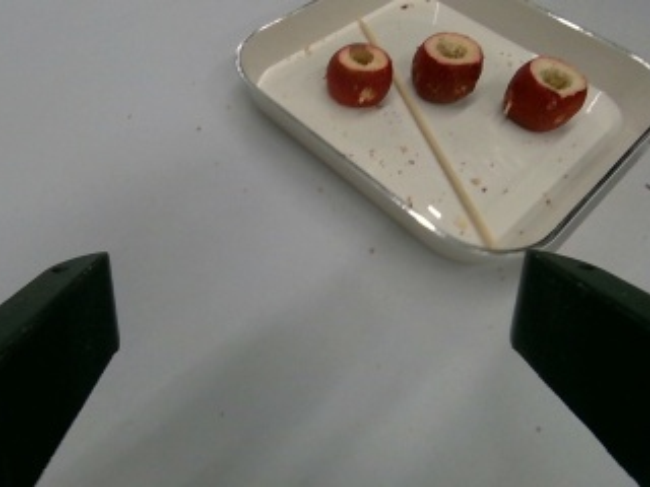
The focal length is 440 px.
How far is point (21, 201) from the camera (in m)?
0.17
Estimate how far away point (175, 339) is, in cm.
14.4
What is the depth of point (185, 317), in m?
0.15
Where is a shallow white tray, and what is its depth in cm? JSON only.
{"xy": [535, 177], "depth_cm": 18.1}
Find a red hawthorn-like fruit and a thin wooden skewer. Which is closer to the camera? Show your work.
Red hawthorn-like fruit: at (547, 88), depth ≈ 17.9 cm
Thin wooden skewer: at (409, 102), depth ≈ 20.2 cm
Comparison: 17.9 < 20.2
Closer to the camera: red hawthorn-like fruit
